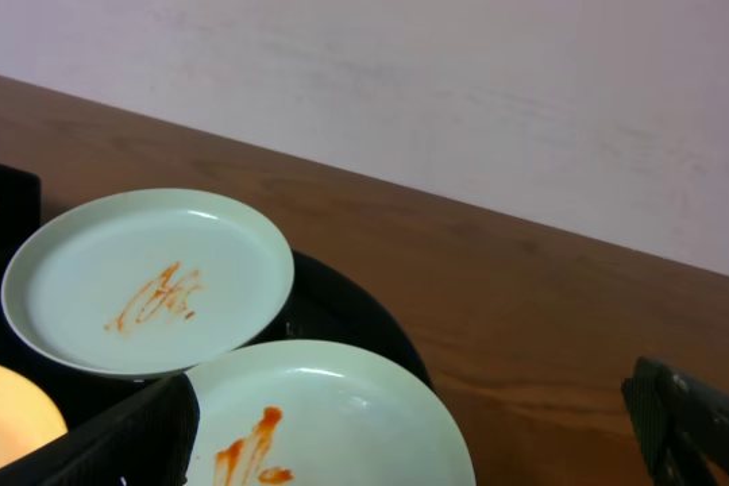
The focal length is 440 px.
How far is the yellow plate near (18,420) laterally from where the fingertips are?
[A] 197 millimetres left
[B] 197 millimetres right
A

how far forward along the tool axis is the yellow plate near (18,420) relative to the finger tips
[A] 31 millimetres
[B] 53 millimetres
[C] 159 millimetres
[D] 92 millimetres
D

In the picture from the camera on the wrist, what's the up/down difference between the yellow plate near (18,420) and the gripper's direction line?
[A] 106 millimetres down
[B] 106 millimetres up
A

